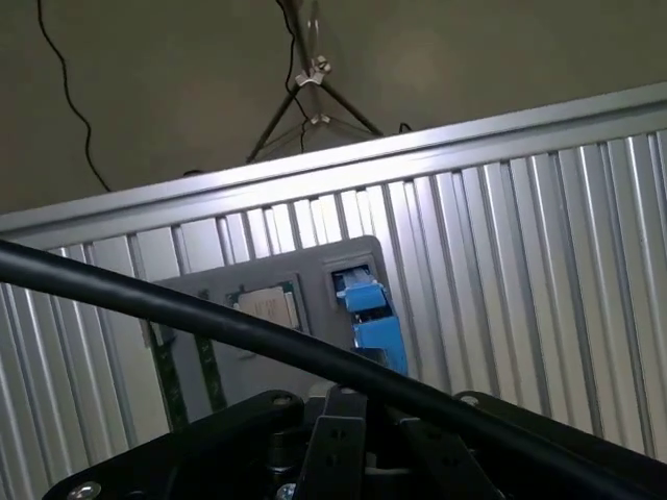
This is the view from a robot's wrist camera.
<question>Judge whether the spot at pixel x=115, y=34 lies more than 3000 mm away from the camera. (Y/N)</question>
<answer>N</answer>
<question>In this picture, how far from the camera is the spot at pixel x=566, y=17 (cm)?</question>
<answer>117.8 cm</answer>
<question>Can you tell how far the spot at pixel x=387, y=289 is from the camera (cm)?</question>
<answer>33.9 cm</answer>
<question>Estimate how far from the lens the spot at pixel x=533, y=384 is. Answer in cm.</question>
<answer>34.5 cm</answer>
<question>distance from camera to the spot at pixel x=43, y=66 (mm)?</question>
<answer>1205 mm</answer>
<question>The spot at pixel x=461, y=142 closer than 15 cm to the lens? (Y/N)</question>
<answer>N</answer>
